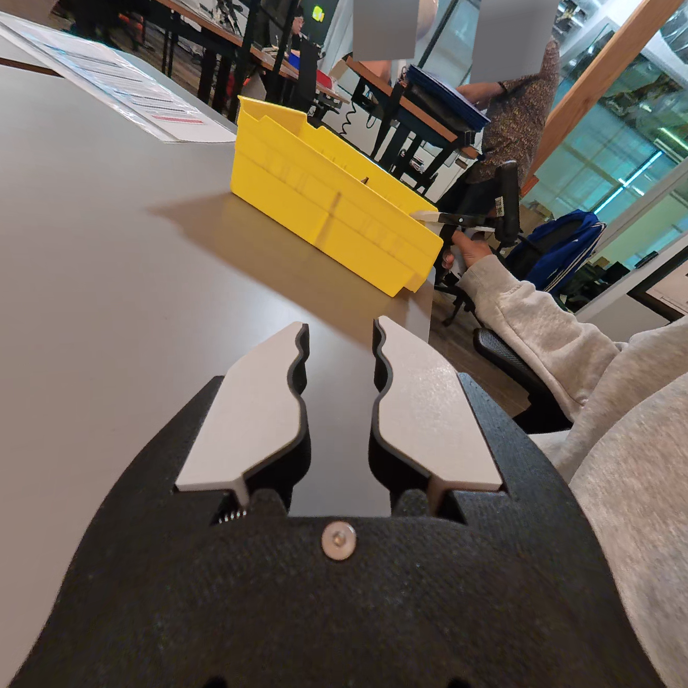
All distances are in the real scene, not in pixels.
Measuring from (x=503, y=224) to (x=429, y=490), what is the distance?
0.538m

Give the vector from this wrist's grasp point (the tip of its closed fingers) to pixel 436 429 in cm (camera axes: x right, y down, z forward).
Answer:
(2.5, 3.2, -7.0)

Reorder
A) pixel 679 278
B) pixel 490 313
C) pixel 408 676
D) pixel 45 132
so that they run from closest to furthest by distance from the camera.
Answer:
pixel 408 676
pixel 45 132
pixel 490 313
pixel 679 278

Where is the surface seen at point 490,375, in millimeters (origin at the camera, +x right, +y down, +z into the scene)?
(1103, 236, 2175)

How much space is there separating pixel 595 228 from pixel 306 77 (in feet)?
9.541

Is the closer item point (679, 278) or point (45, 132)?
point (45, 132)

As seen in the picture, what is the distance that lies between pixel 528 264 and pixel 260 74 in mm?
2749

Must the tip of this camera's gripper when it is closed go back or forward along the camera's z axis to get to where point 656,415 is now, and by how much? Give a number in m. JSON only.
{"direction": "forward", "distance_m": 0.072}

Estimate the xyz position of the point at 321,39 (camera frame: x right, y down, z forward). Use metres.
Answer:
(-0.357, -4.855, 4.603)

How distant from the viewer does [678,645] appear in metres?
0.137

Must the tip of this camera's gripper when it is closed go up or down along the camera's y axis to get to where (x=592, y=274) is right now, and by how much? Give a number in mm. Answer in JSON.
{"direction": "up", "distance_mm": 999}

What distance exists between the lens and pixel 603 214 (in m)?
4.208

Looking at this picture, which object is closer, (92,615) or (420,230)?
(92,615)

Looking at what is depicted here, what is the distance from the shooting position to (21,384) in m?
0.139

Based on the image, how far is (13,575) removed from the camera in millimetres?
102

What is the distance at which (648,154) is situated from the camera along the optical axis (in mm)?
4016

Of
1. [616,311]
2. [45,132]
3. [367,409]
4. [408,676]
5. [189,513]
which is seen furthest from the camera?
[616,311]

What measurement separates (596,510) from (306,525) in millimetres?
253

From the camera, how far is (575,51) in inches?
132.77

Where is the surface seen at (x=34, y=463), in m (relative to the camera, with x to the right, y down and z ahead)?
(-0.132, 0.051, 0.123)

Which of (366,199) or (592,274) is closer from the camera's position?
(366,199)

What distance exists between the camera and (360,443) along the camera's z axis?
217 millimetres

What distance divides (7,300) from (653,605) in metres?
0.389

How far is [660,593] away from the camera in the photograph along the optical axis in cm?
15.5

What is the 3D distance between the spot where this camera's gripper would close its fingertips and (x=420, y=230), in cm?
25.5

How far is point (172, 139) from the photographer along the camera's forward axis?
40.8 cm

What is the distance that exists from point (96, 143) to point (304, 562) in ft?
1.451
